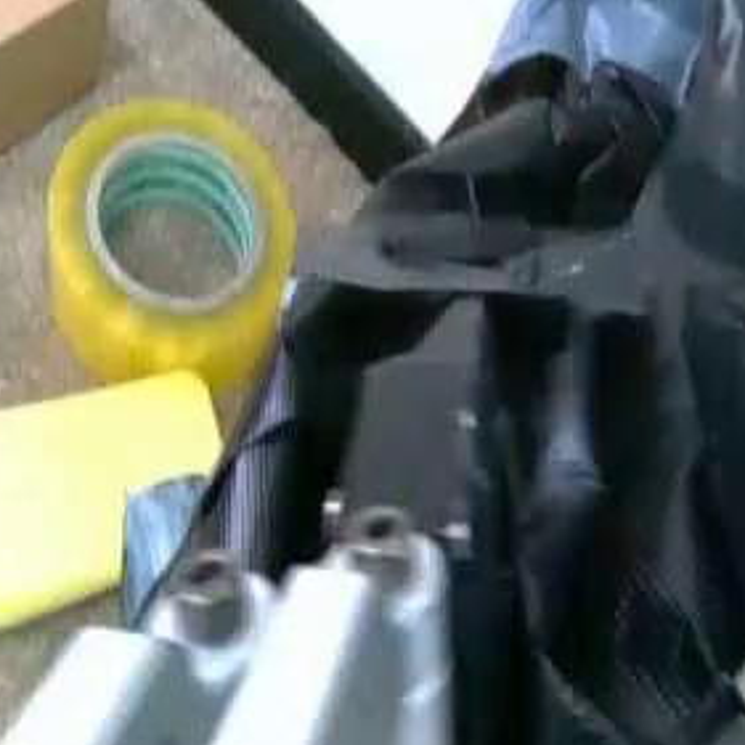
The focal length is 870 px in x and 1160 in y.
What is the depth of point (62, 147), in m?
0.484
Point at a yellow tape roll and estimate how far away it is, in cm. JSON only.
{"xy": [147, 152], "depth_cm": 46.3}
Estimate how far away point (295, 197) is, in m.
0.535
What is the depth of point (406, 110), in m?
0.526
